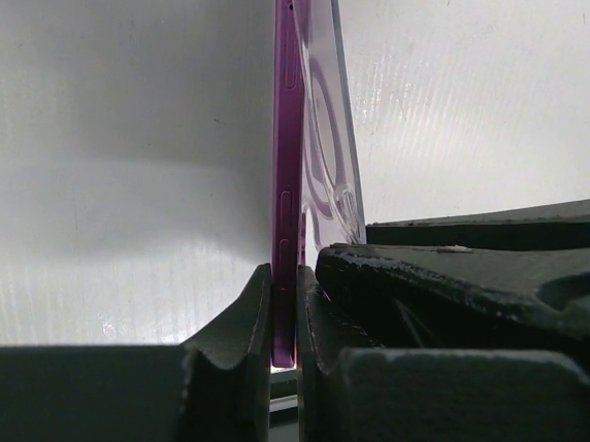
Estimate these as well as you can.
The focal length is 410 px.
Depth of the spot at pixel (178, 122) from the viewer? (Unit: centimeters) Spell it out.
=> Sixteen centimetres
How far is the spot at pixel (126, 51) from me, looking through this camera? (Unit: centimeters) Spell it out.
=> Fifteen centimetres
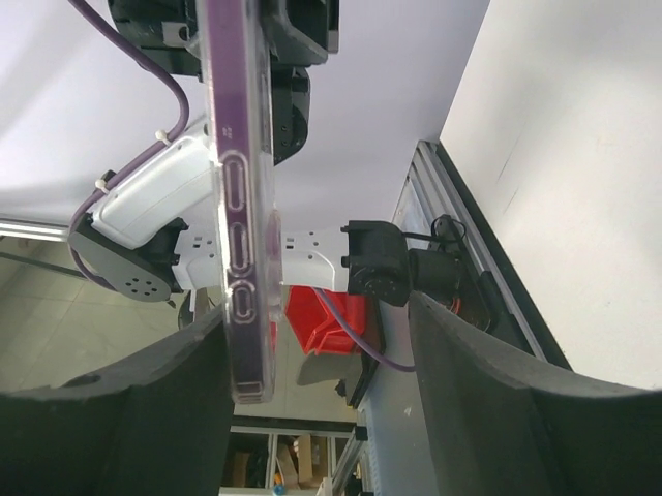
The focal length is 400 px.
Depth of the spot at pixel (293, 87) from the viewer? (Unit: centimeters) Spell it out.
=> Thirty centimetres
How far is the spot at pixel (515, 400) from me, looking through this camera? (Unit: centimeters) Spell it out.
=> Six centimetres
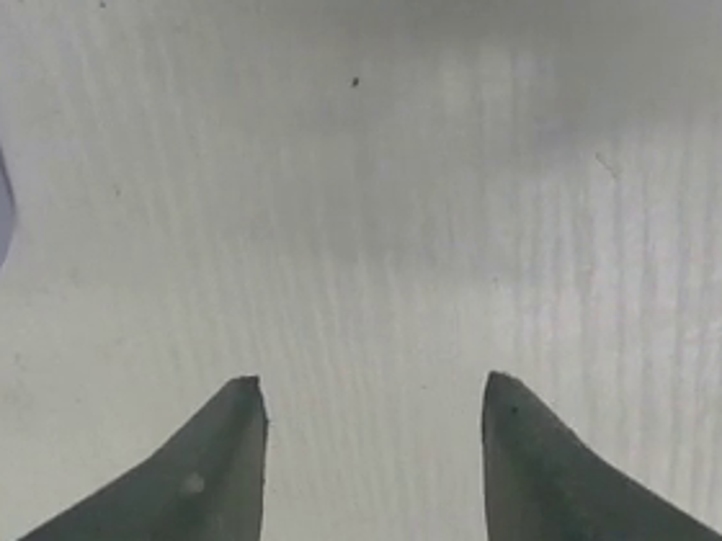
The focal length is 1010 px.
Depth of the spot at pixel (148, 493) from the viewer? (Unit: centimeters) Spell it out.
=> Ten centimetres
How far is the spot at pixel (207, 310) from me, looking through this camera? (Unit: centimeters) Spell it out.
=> Twenty-one centimetres
